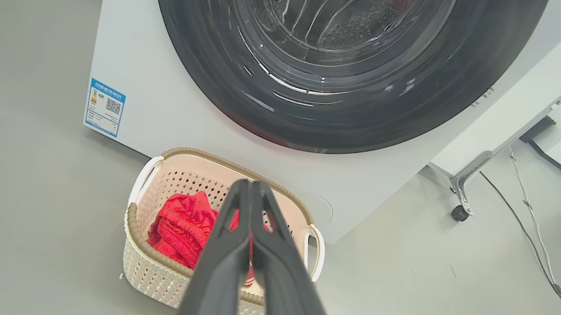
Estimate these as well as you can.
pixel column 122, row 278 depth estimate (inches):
18.8
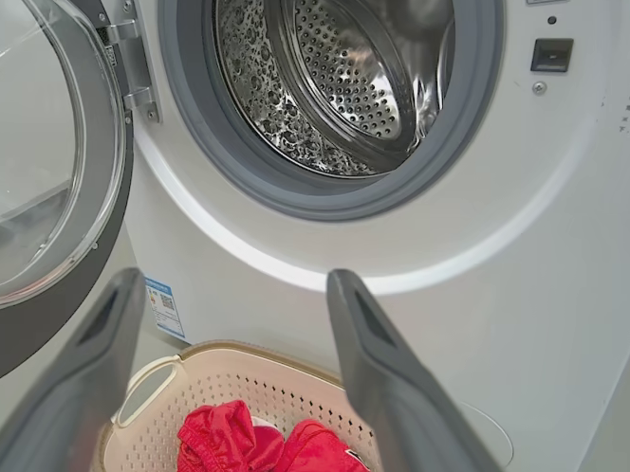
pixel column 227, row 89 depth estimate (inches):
21.0
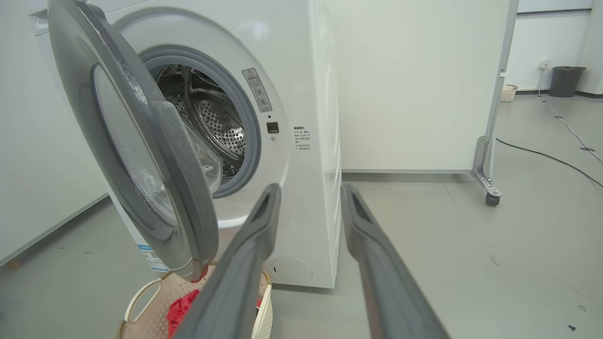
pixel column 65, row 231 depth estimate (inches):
47.9
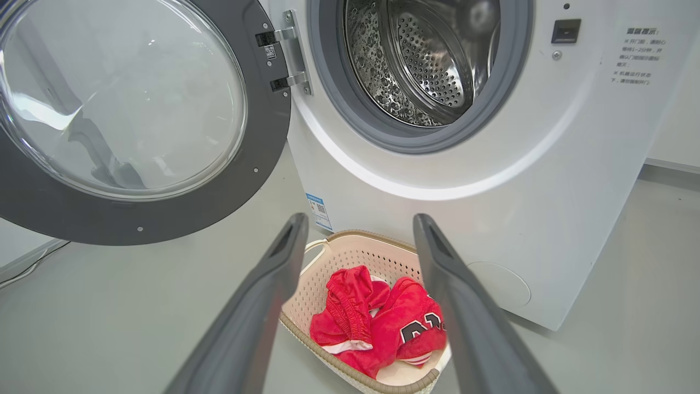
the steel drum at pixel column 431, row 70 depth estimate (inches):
30.6
